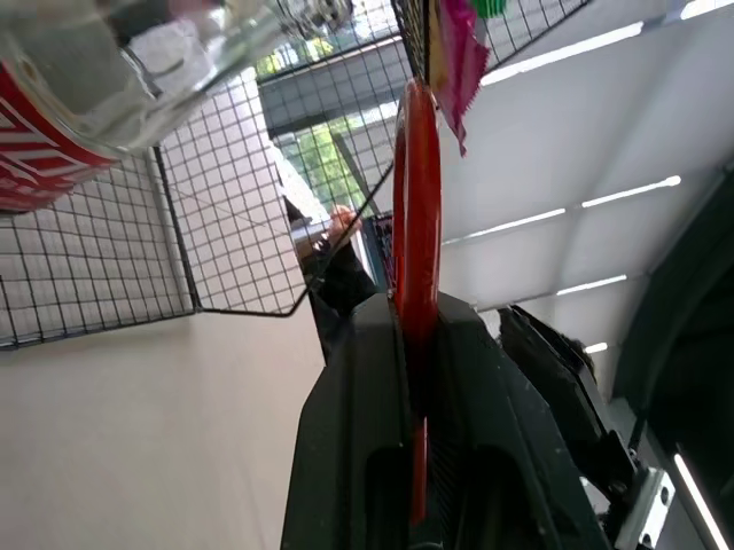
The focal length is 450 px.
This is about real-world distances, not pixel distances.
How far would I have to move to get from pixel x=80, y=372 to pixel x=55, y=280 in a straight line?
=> Around 47 mm.
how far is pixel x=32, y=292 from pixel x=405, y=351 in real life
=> About 202 mm.
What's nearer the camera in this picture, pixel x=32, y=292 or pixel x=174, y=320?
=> That's pixel x=32, y=292.
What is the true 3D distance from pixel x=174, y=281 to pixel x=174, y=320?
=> Best guess: 30 mm.
